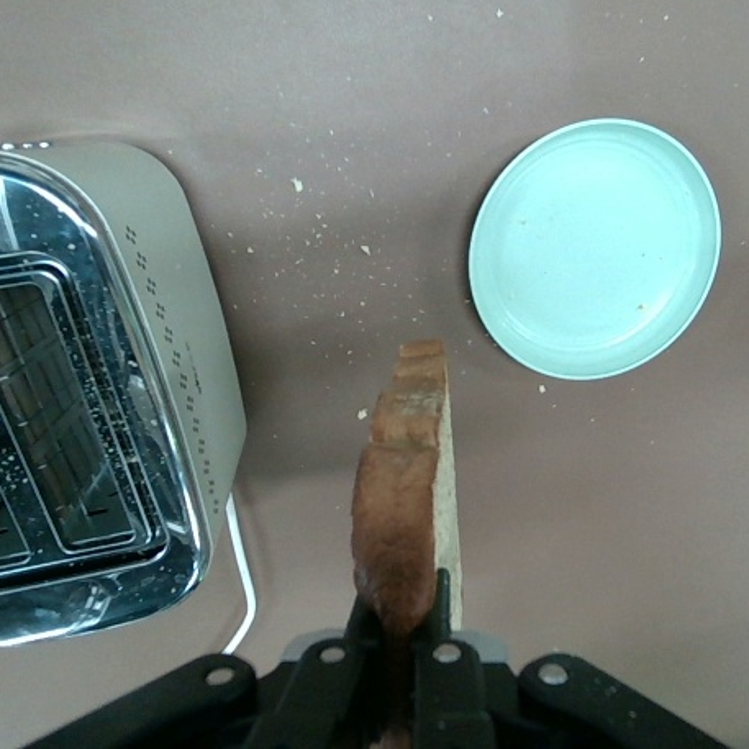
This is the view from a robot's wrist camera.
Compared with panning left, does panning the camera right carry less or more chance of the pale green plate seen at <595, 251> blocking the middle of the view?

more

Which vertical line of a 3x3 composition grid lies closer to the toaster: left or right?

left

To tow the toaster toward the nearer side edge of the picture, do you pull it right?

no

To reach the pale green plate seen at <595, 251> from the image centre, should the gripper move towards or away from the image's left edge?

away from

